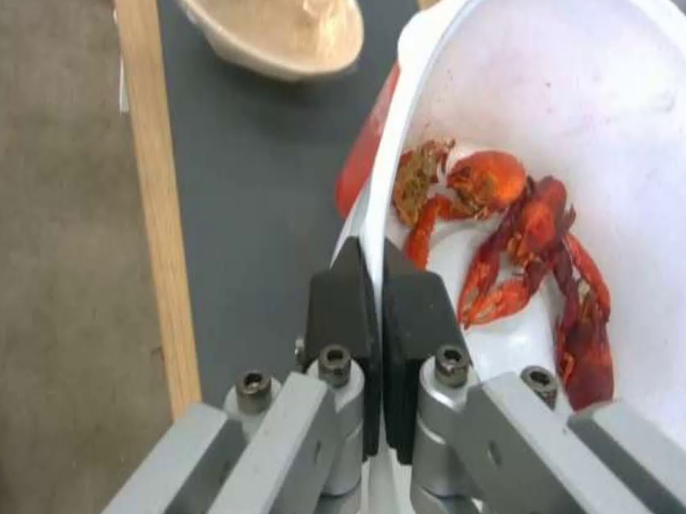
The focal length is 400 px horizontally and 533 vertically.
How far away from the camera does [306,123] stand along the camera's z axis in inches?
19.07

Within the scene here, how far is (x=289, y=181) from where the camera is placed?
0.451 meters

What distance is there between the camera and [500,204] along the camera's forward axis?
0.686 ft

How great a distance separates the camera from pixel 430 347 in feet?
0.311

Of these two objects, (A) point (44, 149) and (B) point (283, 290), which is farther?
(A) point (44, 149)

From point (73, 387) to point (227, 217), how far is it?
0.836 m

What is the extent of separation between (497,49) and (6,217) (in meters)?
1.247

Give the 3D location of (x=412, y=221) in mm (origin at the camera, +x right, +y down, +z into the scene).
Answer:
(34, -13, 198)

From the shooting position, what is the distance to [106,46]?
1.232 m

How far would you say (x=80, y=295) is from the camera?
3.371 ft

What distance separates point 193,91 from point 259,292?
0.598 ft

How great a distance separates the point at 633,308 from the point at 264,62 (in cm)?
33.9

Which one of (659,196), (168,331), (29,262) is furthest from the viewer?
(29,262)

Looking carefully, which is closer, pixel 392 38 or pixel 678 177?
pixel 678 177

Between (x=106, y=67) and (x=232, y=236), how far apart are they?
3.619 feet

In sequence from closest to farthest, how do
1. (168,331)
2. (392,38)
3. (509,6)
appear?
(509,6) → (168,331) → (392,38)

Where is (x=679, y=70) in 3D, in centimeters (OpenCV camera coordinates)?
(14.5, -6.1, 17.5)

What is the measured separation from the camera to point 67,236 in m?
1.052

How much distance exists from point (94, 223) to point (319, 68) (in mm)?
940

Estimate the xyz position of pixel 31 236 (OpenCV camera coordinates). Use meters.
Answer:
(-0.812, -0.041, 1.017)

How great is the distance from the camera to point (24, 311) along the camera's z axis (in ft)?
3.178

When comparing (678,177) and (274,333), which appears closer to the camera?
(678,177)

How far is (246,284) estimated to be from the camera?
1.302 ft
